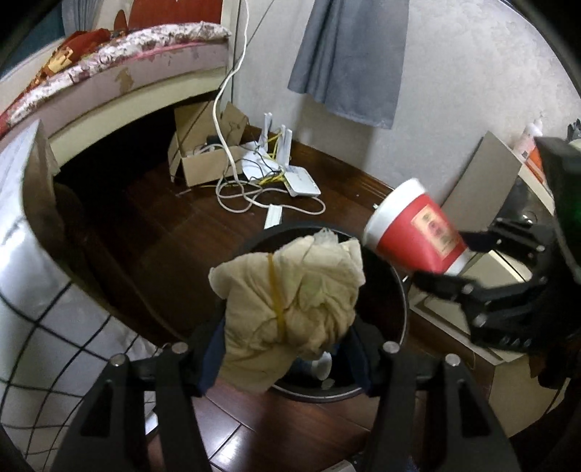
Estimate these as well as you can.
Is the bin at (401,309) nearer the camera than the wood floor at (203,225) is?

yes

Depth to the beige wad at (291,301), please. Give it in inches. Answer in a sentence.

From where the picture was taken, the beige wad at (291,301) is about 3.7 inches away.

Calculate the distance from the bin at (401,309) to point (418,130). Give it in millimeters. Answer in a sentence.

The Euclidean distance from the bin at (401,309) to point (418,130) measures 572 millimeters.

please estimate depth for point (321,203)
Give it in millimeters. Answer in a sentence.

From where the picture was taken, point (321,203) is about 708 millimeters away.

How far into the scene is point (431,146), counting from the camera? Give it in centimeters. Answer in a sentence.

The distance between the lens and point (431,146) is 52.0 centimeters.

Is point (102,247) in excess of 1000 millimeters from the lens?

no

